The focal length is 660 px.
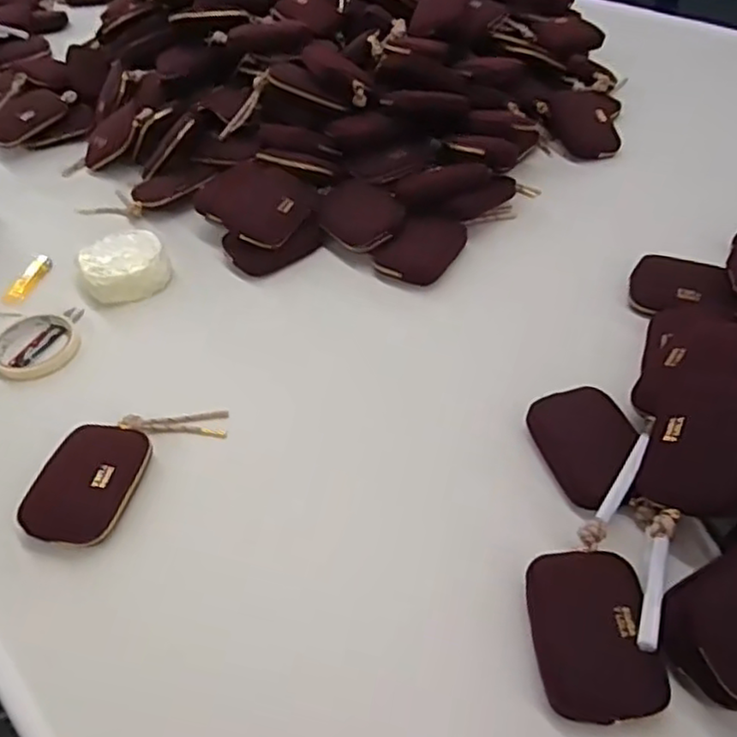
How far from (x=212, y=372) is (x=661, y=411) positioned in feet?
1.406

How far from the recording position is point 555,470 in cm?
56.8

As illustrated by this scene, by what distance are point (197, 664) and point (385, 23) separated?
0.897 meters

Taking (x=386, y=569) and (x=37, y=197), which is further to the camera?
(x=37, y=197)

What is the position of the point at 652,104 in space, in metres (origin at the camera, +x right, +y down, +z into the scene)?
(0.486, -0.453, 1.136)

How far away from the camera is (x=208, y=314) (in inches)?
29.88

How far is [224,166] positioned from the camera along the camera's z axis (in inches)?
35.68

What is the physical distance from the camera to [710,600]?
461 mm

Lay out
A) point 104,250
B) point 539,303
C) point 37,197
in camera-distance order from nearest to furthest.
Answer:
point 539,303, point 104,250, point 37,197

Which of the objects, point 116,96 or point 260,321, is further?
point 116,96

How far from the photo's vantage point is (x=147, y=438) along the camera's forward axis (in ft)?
2.024

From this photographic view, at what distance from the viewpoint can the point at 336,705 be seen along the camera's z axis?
1.759ft

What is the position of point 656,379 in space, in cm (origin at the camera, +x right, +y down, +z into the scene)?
(25.9, 1.0, 59.7)

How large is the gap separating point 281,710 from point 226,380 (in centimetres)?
30.9

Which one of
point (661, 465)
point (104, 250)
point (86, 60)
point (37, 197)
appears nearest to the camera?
point (661, 465)

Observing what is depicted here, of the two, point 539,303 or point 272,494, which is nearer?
point 272,494

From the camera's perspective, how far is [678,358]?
0.596 meters

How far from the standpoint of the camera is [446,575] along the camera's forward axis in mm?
550

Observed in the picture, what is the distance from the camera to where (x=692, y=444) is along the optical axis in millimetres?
515

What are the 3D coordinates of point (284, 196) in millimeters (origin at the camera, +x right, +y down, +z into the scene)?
(-103, -211, 815)

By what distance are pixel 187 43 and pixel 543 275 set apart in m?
0.672

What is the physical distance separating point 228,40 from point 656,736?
0.980 m

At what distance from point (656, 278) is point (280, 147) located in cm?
49.5
